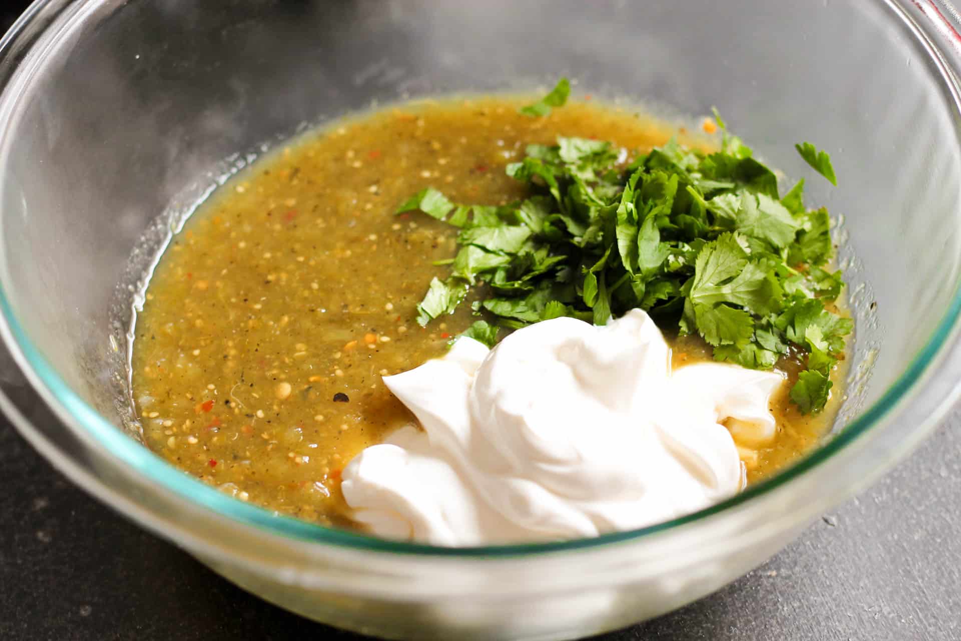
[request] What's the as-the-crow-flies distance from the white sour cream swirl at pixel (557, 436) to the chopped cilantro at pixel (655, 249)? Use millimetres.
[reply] 64
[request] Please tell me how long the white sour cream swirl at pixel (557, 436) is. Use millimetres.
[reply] 92
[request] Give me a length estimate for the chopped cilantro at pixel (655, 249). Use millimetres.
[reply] 106
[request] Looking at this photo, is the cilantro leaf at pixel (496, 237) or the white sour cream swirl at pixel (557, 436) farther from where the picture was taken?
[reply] cilantro leaf
